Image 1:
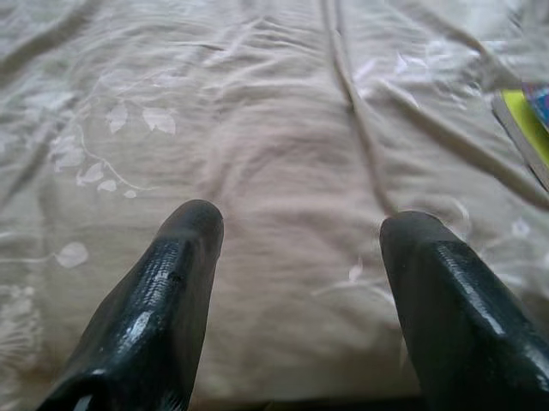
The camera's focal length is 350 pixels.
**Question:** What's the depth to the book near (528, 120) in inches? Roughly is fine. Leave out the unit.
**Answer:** 14

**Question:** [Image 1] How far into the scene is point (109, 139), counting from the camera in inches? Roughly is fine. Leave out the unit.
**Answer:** 13

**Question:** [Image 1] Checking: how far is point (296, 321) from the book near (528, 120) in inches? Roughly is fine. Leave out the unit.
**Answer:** 13

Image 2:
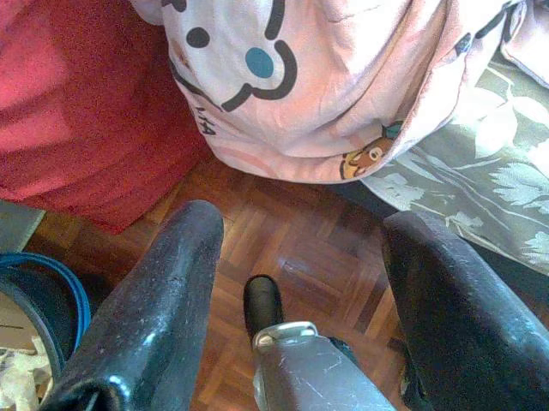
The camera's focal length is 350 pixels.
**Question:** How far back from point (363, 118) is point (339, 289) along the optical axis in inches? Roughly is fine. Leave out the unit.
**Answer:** 15

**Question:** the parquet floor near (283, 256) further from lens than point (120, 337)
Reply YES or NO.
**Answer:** YES

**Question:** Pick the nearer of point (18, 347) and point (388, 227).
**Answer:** point (388, 227)

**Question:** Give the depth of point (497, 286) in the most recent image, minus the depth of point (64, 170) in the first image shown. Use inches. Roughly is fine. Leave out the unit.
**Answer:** -10

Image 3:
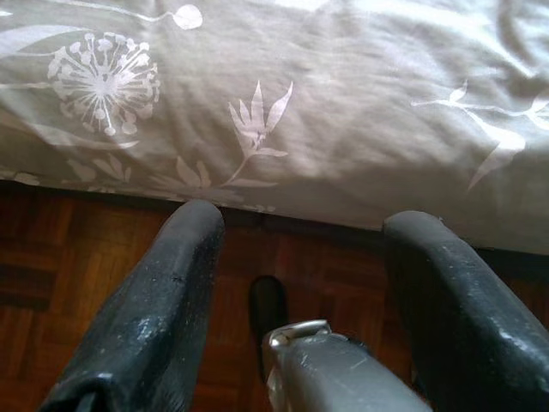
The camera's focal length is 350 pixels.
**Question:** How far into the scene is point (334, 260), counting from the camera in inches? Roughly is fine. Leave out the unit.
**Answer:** 28

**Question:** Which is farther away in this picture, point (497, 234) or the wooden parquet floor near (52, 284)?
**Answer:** wooden parquet floor near (52, 284)

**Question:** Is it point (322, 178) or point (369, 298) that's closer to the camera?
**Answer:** point (322, 178)

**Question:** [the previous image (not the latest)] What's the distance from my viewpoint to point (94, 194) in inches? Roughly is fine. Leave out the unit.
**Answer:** 19

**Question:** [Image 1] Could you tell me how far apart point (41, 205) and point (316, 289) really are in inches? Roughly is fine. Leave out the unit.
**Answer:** 10

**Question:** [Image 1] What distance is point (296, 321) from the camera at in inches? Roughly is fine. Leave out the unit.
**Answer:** 10

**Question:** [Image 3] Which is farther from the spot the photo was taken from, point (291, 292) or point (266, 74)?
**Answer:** point (291, 292)

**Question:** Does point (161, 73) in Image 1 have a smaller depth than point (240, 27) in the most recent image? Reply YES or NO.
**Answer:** NO

